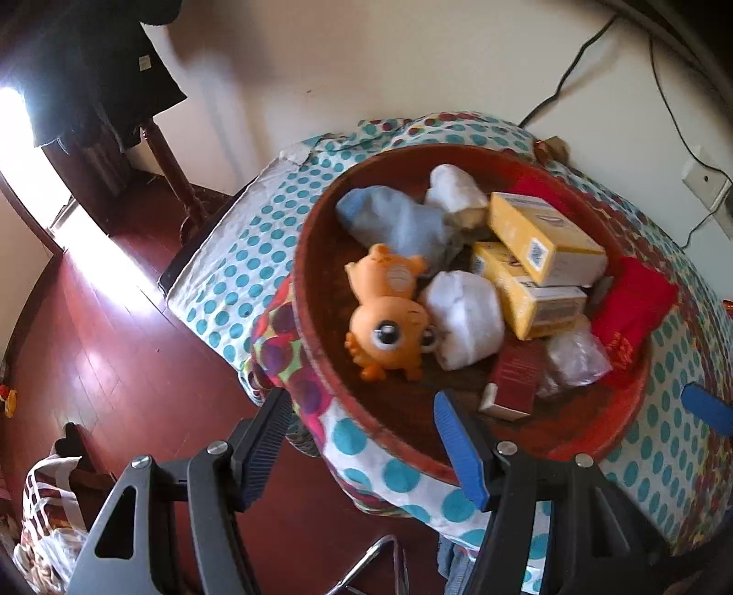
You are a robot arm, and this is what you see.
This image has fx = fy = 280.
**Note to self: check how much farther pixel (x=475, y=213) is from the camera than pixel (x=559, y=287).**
2.0 inches

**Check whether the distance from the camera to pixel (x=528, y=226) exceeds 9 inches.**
no

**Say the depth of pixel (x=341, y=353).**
7.1 inches

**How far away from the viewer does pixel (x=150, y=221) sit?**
47.1 inches

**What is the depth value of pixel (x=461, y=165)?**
10.6 inches

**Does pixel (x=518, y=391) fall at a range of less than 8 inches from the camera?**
yes

